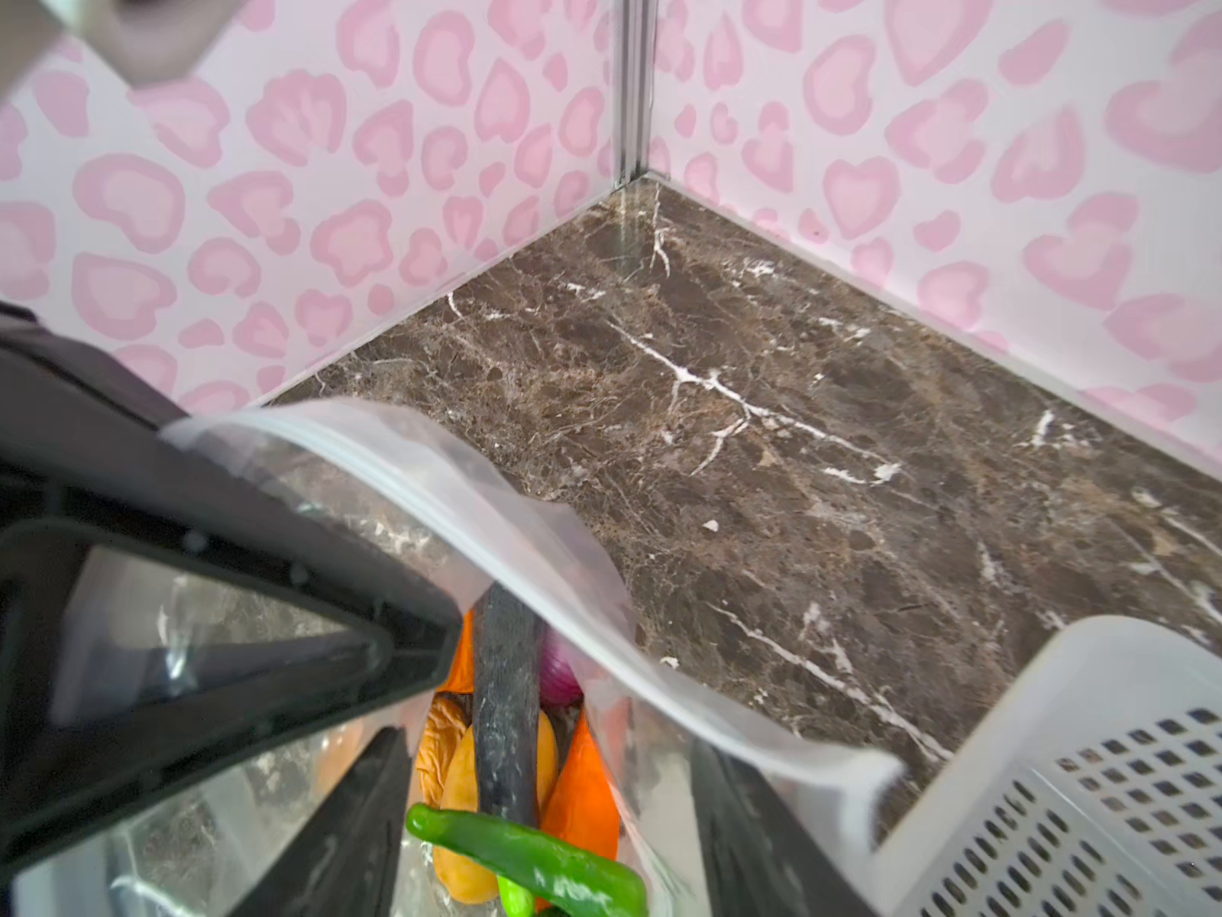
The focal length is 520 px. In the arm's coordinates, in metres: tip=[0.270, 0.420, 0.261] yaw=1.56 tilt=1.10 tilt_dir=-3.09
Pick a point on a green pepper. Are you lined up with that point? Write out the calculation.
Green pepper: pixel (577, 880)
Where the gripper would land, going straight down: (587, 816)
Error right in the picture ≈ -0.003 m
Error up in the picture ≈ -0.022 m
Picture right, in the arm's axes = (cos(yaw), sin(yaw)) = (cos(1.56), sin(1.56)) = (0.011, 1.000)
Picture up, in the arm's axes = (-sin(yaw), cos(yaw)) = (-1.000, 0.011)
Move = error right × picture right + error up × picture up = -0.003 × (0.011, 1.000) + (-0.022) × (-1.000, 0.011) = (0.022, -0.003) m
Goal = tip + move = (0.270, 0.420) + (0.022, -0.003) = (0.292, 0.417) m
Distance to move = √(0.022² + (-0.003)²) = 0.022 m
Lined up (within 0.02 m)? 0.022 ≥ 0.02, so no
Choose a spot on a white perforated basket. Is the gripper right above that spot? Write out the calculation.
White perforated basket: pixel (1137, 807)
Where the gripper would land, going straight down: (587, 816)
Error right in the picture ≈ 0.256 m
Error up in the picture ≈ 0.001 m
Picture right, in the arm's axes = (cos(yaw), sin(yaw)) = (cos(1.56), sin(1.56)) = (0.011, 1.000)
Picture up, in the arm's axes = (-sin(yaw), cos(yaw)) = (-1.000, 0.011)
Move = error right × picture right + error up × picture up = 0.256 × (0.011, 1.000) + 0.001 × (-1.000, 0.011) = (0.002, 0.256) m
Goal = tip + move = (0.270, 0.420) + (0.002, 0.256) = (0.272, 0.676) m
Distance to move = √(0.002² + 0.256²) = 0.256 m
Lined up (within 0.02 m)? 0.256 ≥ 0.02, so no
